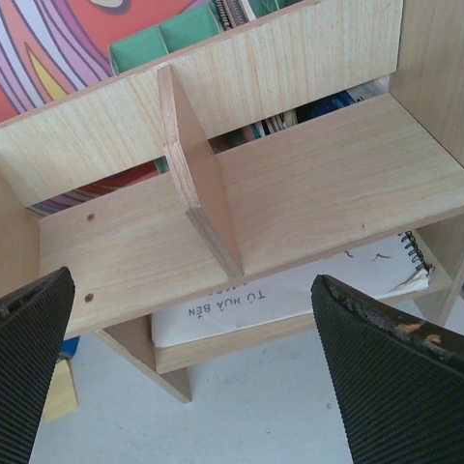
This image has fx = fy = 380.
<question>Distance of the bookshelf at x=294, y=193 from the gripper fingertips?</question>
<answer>approx 202mm</answer>
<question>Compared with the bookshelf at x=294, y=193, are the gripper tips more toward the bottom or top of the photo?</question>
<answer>The gripper tips are nearer the bottom of the photo than the bookshelf at x=294, y=193.</answer>
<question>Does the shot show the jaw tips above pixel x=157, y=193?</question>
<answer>No.</answer>
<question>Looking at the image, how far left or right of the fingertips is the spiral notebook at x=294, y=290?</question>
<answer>101mm right or so.</answer>
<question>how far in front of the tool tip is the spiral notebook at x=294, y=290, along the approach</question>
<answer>That'd be 127mm.</answer>
